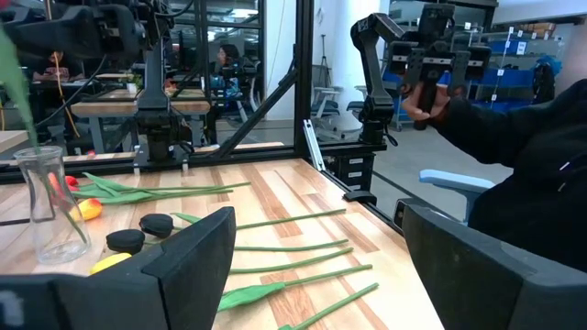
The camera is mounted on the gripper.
From the hand's current position, the leaf at column 241, row 296 is to the left.
Depth-wise, along the approach, the leaf at column 241, row 296 lies in front of the fingers by 17 cm.
To line up on the leaf at column 241, row 296, the camera view shows the gripper should go down.
